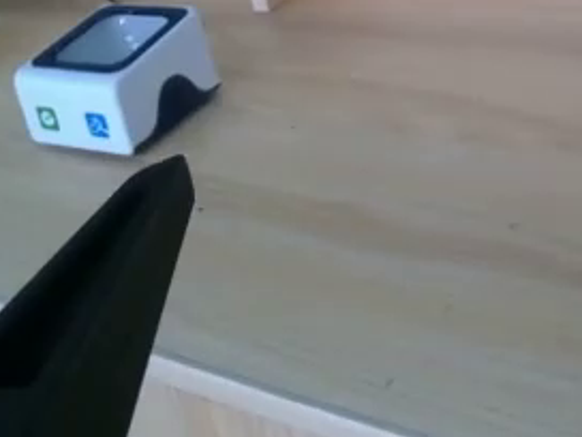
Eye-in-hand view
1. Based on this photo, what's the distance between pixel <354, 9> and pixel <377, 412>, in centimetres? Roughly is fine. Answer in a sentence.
The direct distance between pixel <354, 9> and pixel <377, 412> works out to 47 centimetres.
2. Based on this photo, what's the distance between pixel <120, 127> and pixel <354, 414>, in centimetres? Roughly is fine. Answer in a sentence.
The direct distance between pixel <120, 127> and pixel <354, 414> works out to 28 centimetres.
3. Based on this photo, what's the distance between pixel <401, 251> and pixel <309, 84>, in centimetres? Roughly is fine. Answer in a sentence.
The direct distance between pixel <401, 251> and pixel <309, 84> works out to 22 centimetres.
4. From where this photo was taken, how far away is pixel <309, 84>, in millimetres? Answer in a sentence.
The camera sees pixel <309, 84> at a depth of 552 millimetres.
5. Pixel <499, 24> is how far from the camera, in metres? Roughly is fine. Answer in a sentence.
Pixel <499, 24> has a depth from the camera of 0.58 metres.
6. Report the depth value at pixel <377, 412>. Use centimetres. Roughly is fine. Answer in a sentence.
Seen from the camera, pixel <377, 412> lies at a depth of 29 centimetres.
